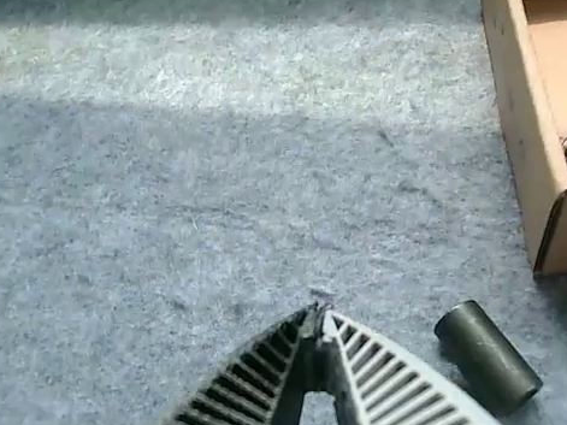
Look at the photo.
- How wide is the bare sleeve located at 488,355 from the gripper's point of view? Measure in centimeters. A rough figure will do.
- Roughly 2 centimeters.
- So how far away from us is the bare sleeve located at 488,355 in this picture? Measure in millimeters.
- Looks like 168 millimeters.
